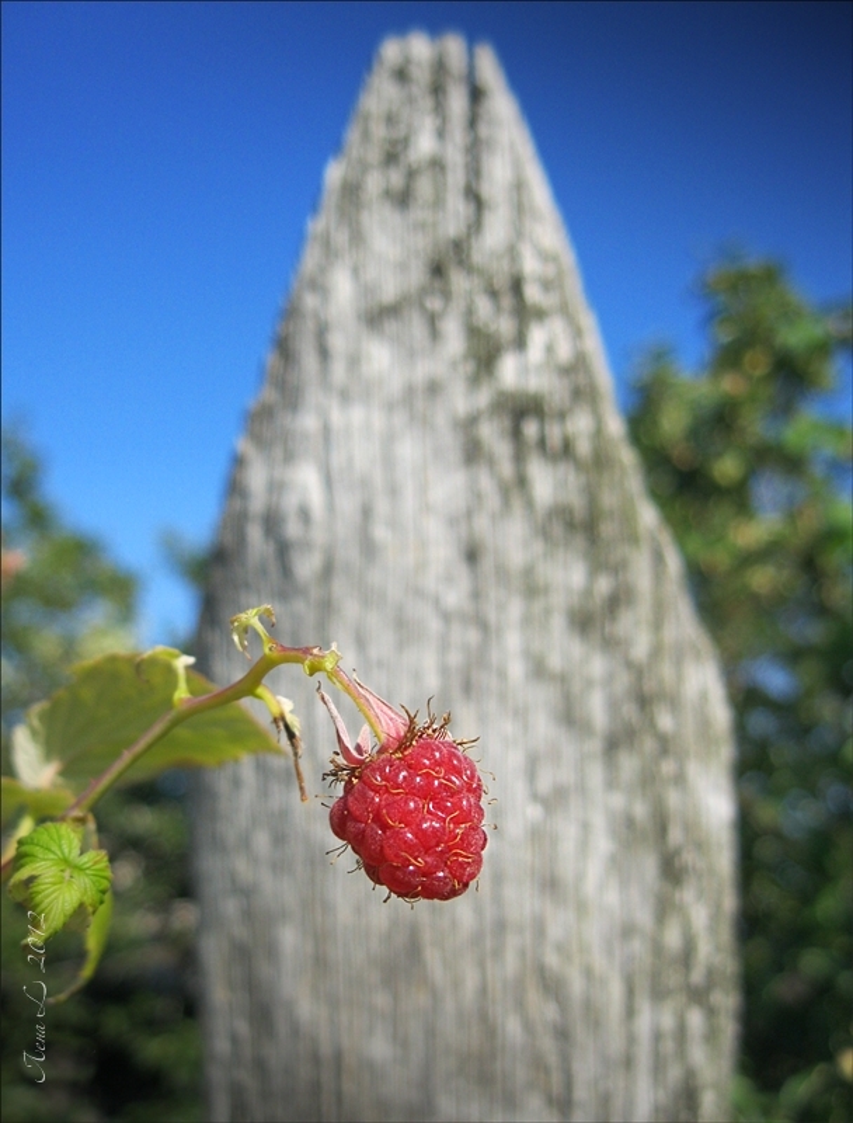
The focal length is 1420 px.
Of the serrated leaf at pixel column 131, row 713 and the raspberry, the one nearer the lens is the raspberry.
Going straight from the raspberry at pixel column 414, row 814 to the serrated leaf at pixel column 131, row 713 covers 5 cm.
